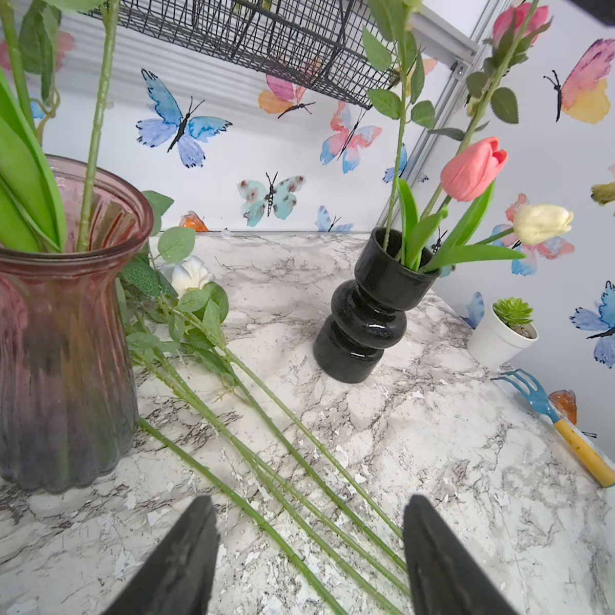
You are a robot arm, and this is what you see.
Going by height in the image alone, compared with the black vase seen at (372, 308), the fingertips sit lower.
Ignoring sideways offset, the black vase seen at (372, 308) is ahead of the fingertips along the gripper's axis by 31.2 centimeters.
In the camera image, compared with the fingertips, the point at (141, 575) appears lower.
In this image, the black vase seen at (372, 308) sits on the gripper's right.
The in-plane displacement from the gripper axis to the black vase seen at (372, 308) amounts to 8.3 centimeters right and 9.6 centimeters down.
